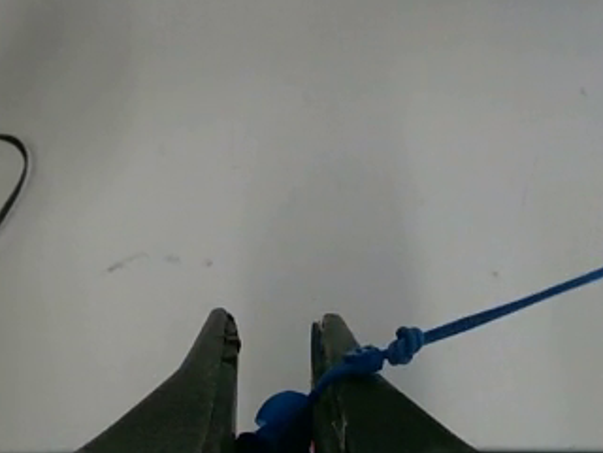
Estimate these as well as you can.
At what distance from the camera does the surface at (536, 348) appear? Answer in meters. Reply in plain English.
Estimated at 0.368 meters.

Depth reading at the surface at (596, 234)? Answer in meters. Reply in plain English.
Roughly 0.388 meters from the viewpoint.

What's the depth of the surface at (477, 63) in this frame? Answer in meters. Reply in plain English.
0.441 meters, roughly.

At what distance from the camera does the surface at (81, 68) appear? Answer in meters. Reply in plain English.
Close to 0.477 meters.

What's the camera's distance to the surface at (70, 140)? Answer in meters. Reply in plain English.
Around 0.455 meters.

